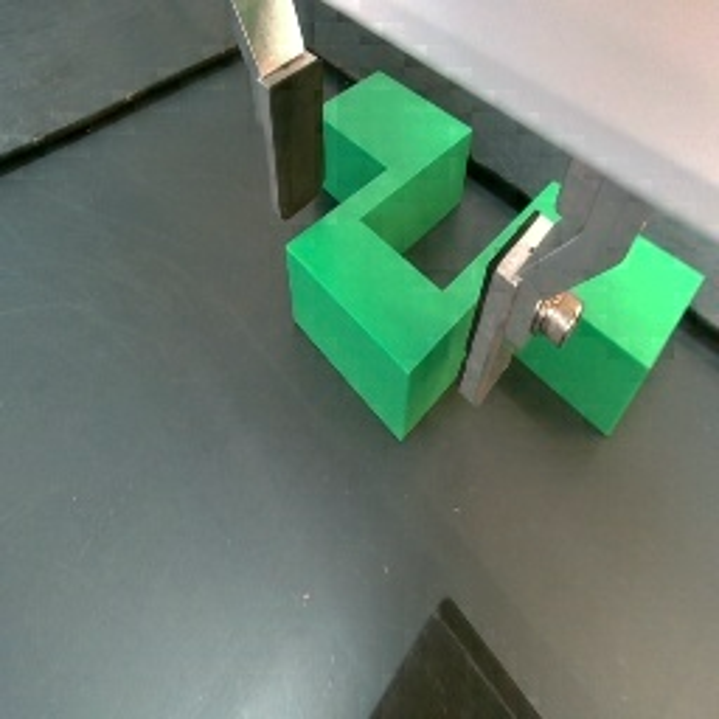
- Estimate the camera's range to the spot at (271, 172). Measure in centimetres. Digits only.
= 15.4
- Tell me the distance from the camera to the spot at (585, 627). Measure in centimetres. Digits only.
= 12.7
- I want to know how far the spot at (619, 627) is from the camera. Measure in centimetres. Digits only.
= 12.7
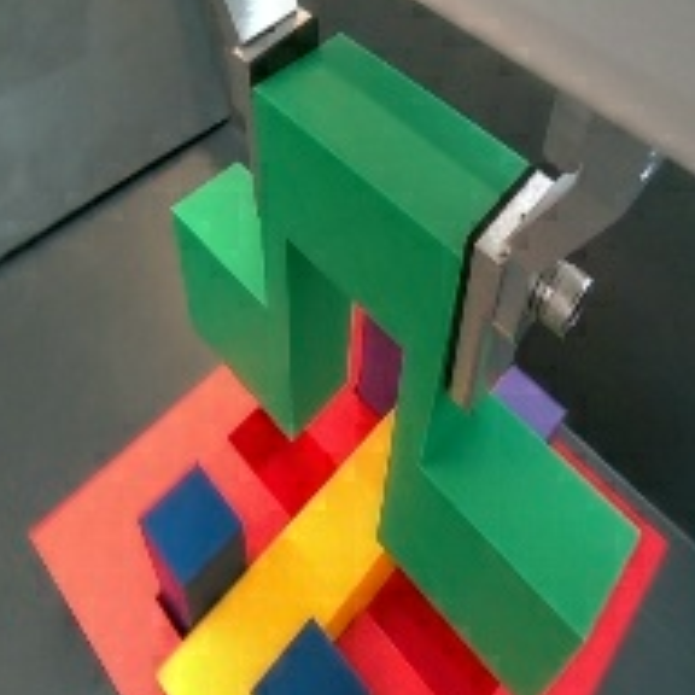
- Estimate the camera's range to the spot at (342, 218). Measure in centimetres. Digits only.
= 13.1
- Tell me the distance from the camera to the spot at (392, 356). Measure in centimetres. Digits only.
= 28.6
- I want to know how far the spot at (421, 153) is from the camera. Measure in centimetres. Digits only.
= 12.6
